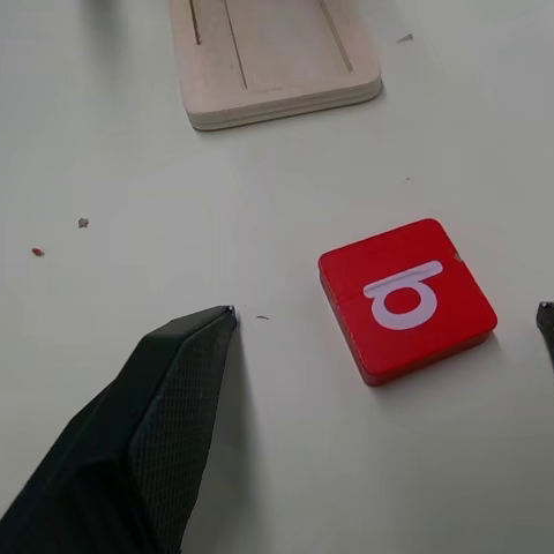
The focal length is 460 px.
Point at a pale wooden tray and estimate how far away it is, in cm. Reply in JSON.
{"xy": [259, 60], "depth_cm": 15.2}
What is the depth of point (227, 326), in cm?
10.1
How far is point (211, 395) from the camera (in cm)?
8.5
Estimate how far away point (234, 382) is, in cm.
10.2
